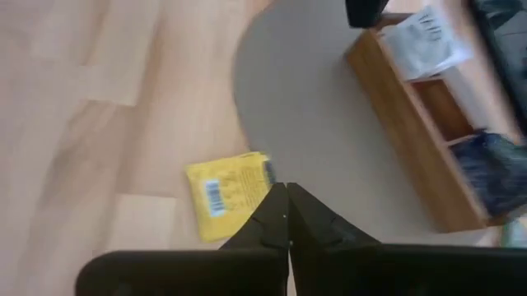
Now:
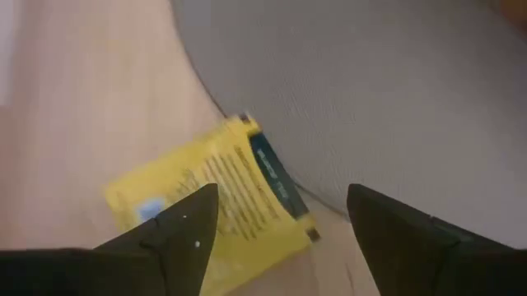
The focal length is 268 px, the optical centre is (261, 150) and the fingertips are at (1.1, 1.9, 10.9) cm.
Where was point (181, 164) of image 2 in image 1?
[229, 166]
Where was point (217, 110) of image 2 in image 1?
[248, 145]
